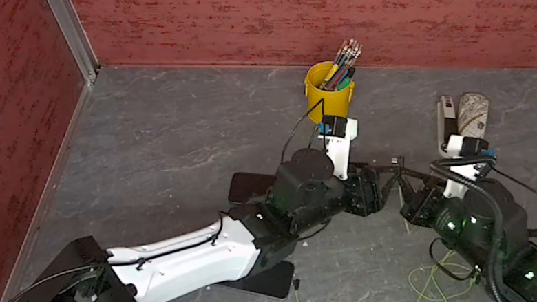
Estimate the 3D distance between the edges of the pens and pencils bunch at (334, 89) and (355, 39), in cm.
11.5
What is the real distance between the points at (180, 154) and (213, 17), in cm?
32.4
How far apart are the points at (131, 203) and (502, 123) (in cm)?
82.7
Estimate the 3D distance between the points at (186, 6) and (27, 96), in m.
0.377
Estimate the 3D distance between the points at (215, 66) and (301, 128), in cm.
29.5
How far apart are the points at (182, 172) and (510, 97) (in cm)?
78.2
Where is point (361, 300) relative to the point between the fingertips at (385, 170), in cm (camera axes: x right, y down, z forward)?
-3.0, 23.7, 7.9
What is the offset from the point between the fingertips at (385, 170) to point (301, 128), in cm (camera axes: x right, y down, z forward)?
-13.9, -5.9, 33.1
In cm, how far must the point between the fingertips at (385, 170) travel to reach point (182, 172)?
46.0
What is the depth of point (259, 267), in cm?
62.4
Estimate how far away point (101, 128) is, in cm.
112.7
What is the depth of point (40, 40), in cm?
106.2
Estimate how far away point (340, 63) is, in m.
1.043
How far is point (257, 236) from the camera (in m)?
0.608
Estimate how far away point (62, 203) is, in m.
1.020
